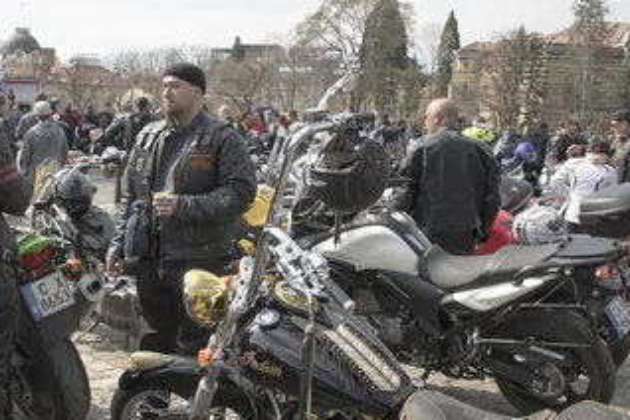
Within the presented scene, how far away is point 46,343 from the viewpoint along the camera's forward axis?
374cm

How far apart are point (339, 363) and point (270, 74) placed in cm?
6533

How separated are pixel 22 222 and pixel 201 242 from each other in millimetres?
3529

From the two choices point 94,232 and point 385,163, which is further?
point 94,232

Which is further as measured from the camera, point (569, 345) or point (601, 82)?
point (601, 82)

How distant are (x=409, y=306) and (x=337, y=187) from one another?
6.44 ft

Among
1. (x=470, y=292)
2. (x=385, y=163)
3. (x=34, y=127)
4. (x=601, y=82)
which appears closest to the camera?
(x=385, y=163)

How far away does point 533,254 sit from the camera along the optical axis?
4.59 meters

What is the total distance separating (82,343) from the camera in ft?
19.6

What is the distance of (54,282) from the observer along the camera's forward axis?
377 centimetres

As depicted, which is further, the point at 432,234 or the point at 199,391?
the point at 432,234

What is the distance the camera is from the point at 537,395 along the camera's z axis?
15.8 feet

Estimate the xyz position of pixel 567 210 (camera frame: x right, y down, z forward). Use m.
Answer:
(2.16, 0.01, 7.34)

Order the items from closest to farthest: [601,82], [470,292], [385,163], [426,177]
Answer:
1. [385,163]
2. [470,292]
3. [426,177]
4. [601,82]

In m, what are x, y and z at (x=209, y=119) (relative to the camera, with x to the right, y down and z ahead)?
(-0.57, -0.48, 4.31)

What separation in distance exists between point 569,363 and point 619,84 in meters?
63.2

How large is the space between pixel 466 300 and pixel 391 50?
6257 centimetres

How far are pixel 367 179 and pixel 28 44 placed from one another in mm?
79876

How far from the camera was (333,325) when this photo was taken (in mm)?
2904

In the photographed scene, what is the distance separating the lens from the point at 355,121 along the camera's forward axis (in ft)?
9.36

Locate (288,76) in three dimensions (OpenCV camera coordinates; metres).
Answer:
(-2.20, -10.68, 65.23)

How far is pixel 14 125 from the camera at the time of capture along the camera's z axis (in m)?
16.2

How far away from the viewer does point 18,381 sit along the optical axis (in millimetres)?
3996
